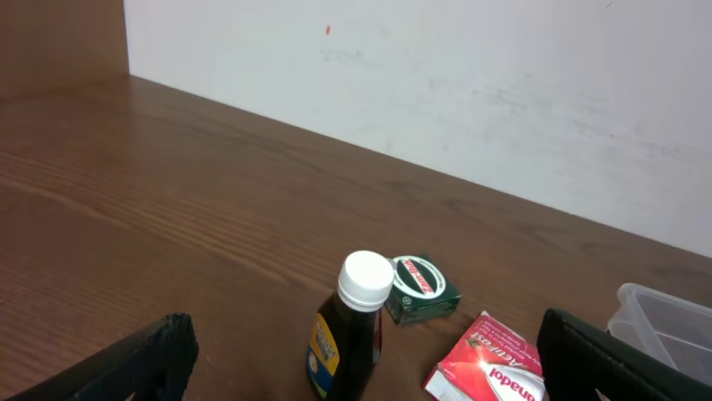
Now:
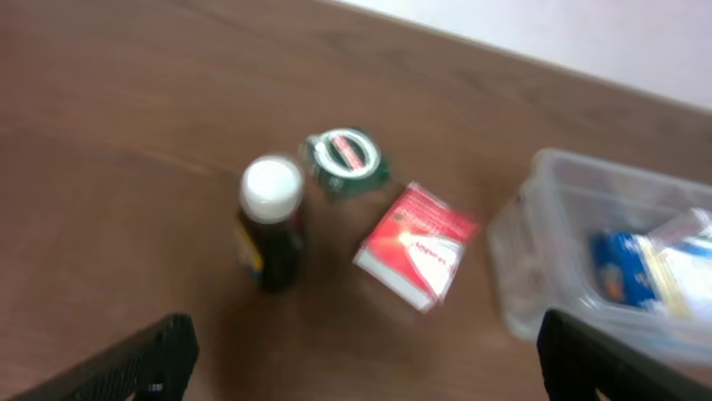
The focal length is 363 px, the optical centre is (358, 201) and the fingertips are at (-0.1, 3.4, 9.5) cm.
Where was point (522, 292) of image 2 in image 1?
out of view
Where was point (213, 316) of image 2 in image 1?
out of view
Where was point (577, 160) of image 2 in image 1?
[660, 297]
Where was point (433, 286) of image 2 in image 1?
out of view
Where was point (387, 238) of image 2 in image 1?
[465, 363]
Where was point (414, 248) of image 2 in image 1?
[495, 376]
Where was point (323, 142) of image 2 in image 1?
[395, 263]
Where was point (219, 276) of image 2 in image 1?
[284, 386]
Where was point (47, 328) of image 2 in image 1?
out of view
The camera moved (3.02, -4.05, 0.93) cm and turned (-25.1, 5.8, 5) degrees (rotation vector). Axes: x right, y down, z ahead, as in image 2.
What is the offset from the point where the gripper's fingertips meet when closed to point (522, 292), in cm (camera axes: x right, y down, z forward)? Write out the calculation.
Match in image 1: out of view, so can't triangulate
Depth ≈ 27.4 cm
Right of the camera = (x − centre x) × depth ÷ focal length = (522 − 358) × 27.4 ÷ 363 = 12.4 cm
Down from the camera = (y − centre y) × depth ÷ focal length = (292 − 201) × 27.4 ÷ 363 = 6.9 cm
Offset = (right, down, depth) − fingertips = (12.4, 6.9, 27.4) − (-0.1, 3.4, 9.5) = (12.5, 3.5, 17.9) cm
Would closing now pinch that exact spot? no
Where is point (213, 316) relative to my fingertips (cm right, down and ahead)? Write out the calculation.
Match in image 1: out of view, so can't triangulate
Depth ≈ 25.0 cm
Right of the camera = (x − centre x) × depth ÷ focal length = (213 − 358) × 25.0 ÷ 363 = -10.0 cm
Down from the camera = (y − centre y) × depth ÷ focal length = (316 − 201) × 25.0 ÷ 363 = 7.9 cm
Offset = (right, down, depth) − fingertips = (-10.0, 7.9, 25.0) − (-0.1, 3.4, 9.5) = (-9.9, 4.5, 15.5) cm
Would closing now pinch that exact spot? no
